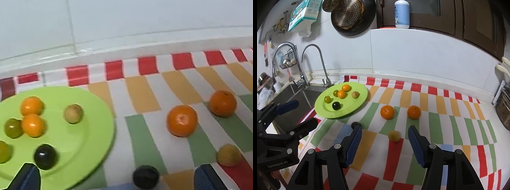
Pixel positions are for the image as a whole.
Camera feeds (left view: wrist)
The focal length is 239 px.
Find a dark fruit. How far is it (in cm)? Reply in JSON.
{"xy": [145, 176], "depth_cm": 23.2}
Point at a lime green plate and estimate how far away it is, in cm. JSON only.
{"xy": [88, 143], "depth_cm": 29.1}
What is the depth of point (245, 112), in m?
0.326
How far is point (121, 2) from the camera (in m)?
0.402
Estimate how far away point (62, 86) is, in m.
0.386
